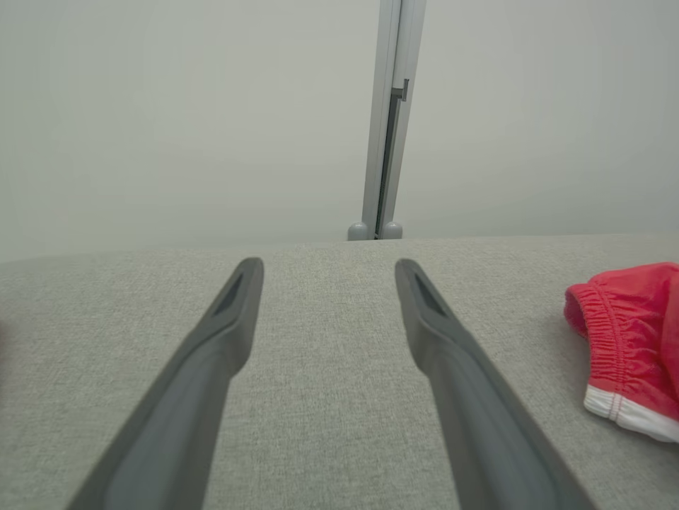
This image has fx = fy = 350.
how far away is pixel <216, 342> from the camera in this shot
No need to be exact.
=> About 73mm.
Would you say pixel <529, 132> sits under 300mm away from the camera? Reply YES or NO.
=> NO.
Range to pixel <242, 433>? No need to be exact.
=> About 180mm.
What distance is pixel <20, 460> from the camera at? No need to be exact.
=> About 163mm.
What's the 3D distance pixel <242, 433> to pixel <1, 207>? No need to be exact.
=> About 699mm.
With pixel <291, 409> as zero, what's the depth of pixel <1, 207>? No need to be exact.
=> About 386mm.
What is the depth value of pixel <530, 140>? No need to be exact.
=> About 625mm.
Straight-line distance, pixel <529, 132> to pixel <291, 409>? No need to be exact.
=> About 644mm.
